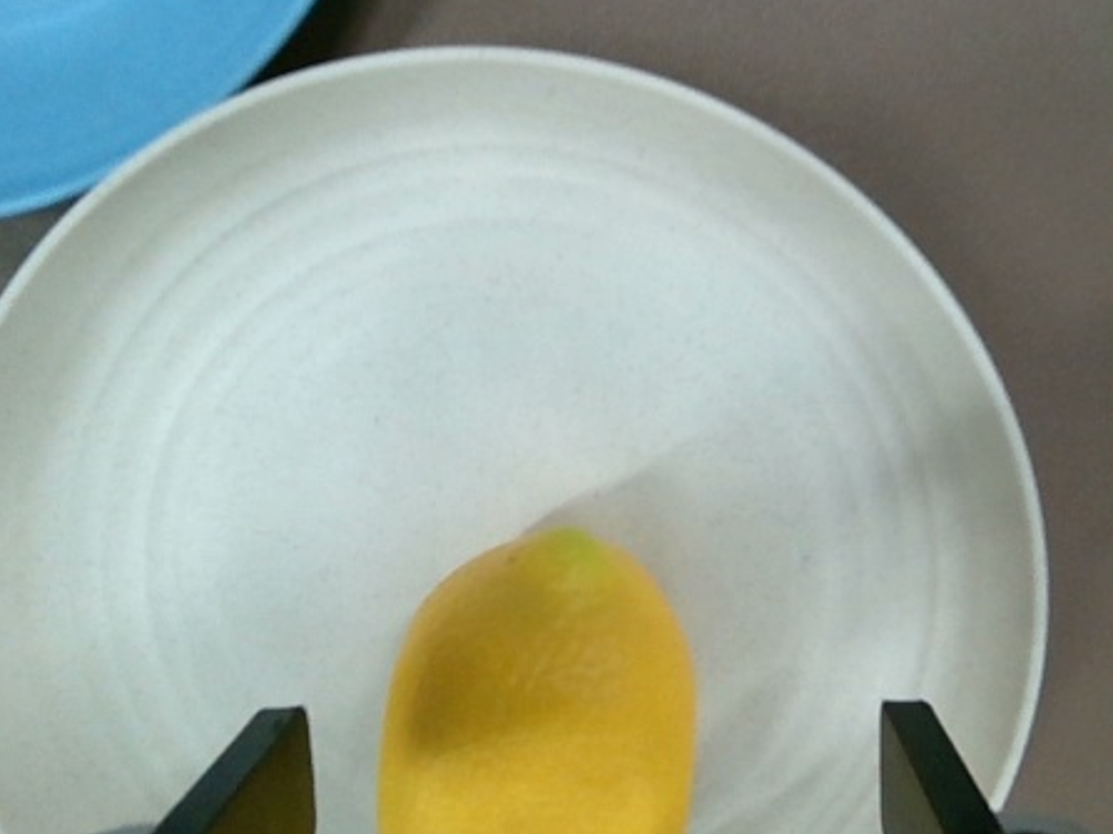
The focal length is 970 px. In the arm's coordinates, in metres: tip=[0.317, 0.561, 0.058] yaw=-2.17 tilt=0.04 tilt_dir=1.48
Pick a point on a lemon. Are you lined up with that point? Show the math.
Lemon: pixel (539, 753)
Going straight down, the gripper lands at: (597, 720)
Offset right in the picture: about -0.009 m
Offset up in the picture: about -0.003 m
Picture right, in the arm's axes = (cos(yaw), sin(yaw)) = (cos(-2.17), sin(-2.17)) = (-0.564, -0.826)
Picture up, in the arm's axes = (-sin(yaw), cos(yaw)) = (0.826, -0.564)
Move = offset right * picture right + offset up * picture up = -0.009 * (-0.564, -0.826) + (-0.003) * (0.826, -0.564) = (0.003, 0.009) m
Goal = tip + move = (0.317, 0.561) + (0.003, 0.009) = (0.320, 0.570) m
Distance to move = sqrt(0.003^2 + 0.009^2) = 0.009 m
Lined up (within 0.02 m)? 0.009 < 0.02, so yes
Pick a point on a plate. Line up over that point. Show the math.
Plate: pixel (357, 392)
Going straight down, the gripper lands at: (597, 720)
Offset right in the picture: about -0.052 m
Offset up in the picture: about 0.051 m
Picture right, in the arm's axes = (cos(yaw), sin(yaw)) = (cos(-2.17), sin(-2.17)) = (-0.564, -0.826)
Picture up, in the arm's axes = (-sin(yaw), cos(yaw)) = (0.826, -0.564)
Move = offset right * picture right + offset up * picture up = -0.052 * (-0.564, -0.826) + 0.051 * (0.826, -0.564) = (0.071, 0.014) m
Goal = tip + move = (0.317, 0.561) + (0.071, 0.014) = (0.388, 0.575) m
Distance to move = sqrt(0.071^2 + 0.014^2) = 0.072 m
Lined up to begin with (within 0.02 m)? 0.072 >= 0.02, so no
